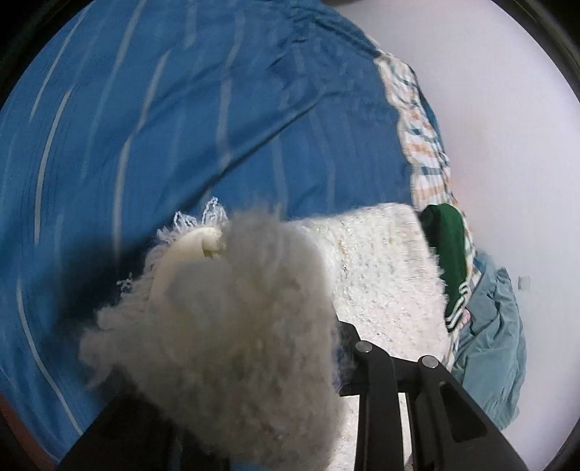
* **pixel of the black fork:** black fork not found
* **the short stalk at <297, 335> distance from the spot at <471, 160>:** short stalk not visible
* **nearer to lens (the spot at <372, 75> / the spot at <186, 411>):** the spot at <186, 411>
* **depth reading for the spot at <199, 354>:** 2.5 inches
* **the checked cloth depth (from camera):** 24.0 inches
